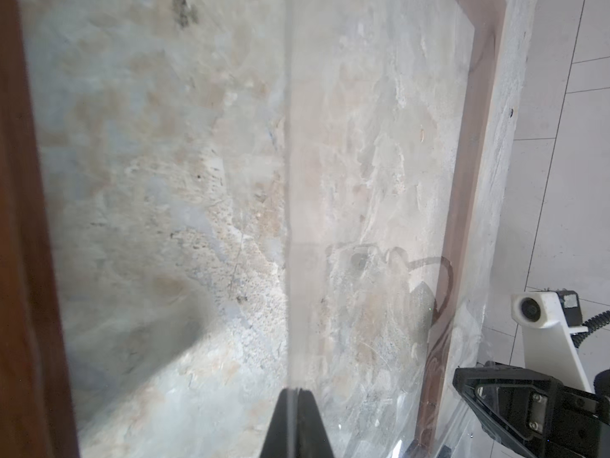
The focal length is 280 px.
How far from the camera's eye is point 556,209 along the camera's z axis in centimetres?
47.8

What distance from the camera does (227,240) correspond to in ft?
0.343

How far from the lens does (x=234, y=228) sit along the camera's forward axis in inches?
4.17

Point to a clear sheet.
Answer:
(361, 168)

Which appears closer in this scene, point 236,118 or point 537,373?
point 236,118

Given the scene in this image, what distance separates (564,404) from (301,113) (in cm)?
31.1

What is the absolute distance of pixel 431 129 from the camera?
0.742ft

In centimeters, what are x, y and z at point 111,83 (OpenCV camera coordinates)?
(-5.0, -3.5, 7.2)

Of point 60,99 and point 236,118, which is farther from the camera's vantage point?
point 236,118

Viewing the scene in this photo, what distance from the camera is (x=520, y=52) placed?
1.313 ft

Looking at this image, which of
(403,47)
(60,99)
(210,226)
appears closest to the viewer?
(60,99)

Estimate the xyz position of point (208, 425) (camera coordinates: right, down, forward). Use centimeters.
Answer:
(-3.9, 7.5, 11.1)

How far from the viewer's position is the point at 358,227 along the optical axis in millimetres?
170

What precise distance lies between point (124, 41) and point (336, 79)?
0.091 metres

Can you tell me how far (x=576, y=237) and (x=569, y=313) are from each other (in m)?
0.264

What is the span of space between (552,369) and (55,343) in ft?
1.190

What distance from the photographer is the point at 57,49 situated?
0.064m

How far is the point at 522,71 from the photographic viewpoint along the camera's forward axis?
0.423 m
